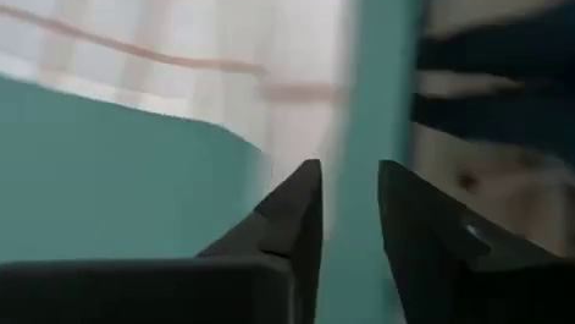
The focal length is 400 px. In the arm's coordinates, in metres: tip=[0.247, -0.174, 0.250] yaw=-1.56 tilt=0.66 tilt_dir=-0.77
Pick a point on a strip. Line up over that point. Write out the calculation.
Strip: at (235, 66)
Going straight down, the gripper lands at: (185, 162)
Offset right in the image ≈ 0.037 m
Offset up in the image ≈ 0.082 m
Image right, in the arm's axes = (cos(yaw), sin(yaw)) = (cos(-1.56), sin(-1.56)) = (0.011, -1.000)
Image up, in the arm's axes = (-sin(yaw), cos(yaw)) = (1.000, 0.011)
Move = offset right × image right + offset up × image up = 0.037 × (0.011, -1.000) + 0.082 × (1.000, 0.011) = (0.082, -0.036) m
New position = tip + move = (0.247, -0.174) + (0.082, -0.036) = (0.329, -0.210) m
Distance to move = √(0.082² + (-0.036)²) = 0.090 m
Lined up to begin with (within 0.02 m)? 0.090 ≥ 0.02, so no
